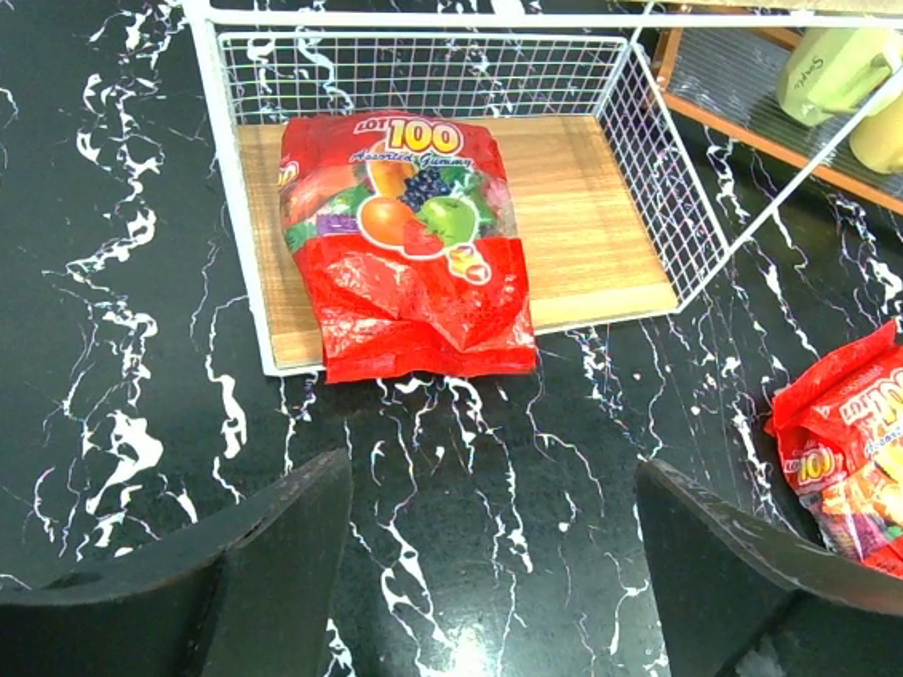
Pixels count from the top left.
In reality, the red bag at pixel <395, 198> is 13 cm wide.
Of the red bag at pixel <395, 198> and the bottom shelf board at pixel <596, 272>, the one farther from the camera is the bottom shelf board.
